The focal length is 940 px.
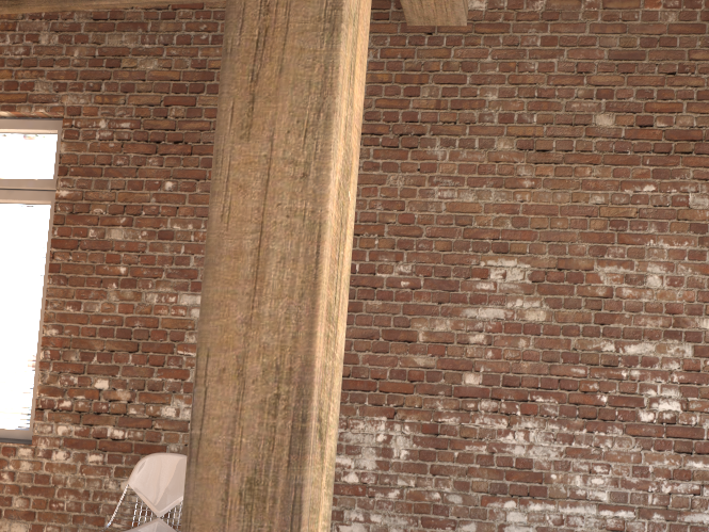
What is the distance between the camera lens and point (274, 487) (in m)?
2.07

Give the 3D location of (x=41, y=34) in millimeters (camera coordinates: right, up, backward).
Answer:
(-1721, 1249, -5485)

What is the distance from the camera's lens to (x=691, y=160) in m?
4.64

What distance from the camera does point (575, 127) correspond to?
15.7ft

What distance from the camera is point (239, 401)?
83.8 inches

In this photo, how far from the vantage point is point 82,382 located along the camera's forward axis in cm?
504

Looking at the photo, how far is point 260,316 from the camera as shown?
216 cm

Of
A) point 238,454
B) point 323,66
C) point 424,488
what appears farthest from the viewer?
point 424,488

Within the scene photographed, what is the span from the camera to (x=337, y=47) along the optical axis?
7.37 feet

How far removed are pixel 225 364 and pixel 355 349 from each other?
2656 millimetres

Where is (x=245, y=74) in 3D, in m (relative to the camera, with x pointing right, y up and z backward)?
(-0.25, 0.44, -2.28)

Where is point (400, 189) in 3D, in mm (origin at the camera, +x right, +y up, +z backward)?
(234, 386, -4909)

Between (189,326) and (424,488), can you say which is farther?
(189,326)

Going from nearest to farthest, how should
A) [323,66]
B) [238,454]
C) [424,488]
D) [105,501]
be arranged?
[238,454], [323,66], [424,488], [105,501]

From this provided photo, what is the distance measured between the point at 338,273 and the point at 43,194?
3.53 m

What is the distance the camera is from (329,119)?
2.22m

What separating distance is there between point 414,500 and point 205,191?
1.96 metres

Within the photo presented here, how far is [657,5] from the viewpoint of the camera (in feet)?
15.8

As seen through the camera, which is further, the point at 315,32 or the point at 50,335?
the point at 50,335

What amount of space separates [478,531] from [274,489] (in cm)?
266

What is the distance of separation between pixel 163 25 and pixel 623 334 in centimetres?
295

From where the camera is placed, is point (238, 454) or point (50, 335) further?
point (50, 335)

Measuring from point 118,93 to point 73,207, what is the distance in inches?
26.1
